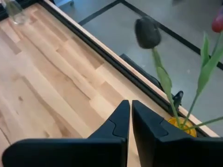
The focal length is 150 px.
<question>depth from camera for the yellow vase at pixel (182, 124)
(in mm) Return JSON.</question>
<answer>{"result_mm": 311}</answer>
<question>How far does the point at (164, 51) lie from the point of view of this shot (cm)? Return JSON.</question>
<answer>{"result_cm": 154.3}</answer>
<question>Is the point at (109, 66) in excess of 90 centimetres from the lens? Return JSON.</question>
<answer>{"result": false}</answer>
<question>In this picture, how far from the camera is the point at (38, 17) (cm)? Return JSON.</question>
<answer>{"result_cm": 62.8}</answer>
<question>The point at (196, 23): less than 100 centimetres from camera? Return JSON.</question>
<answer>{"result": false}</answer>
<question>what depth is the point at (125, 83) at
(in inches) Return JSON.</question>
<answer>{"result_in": 18.4}</answer>
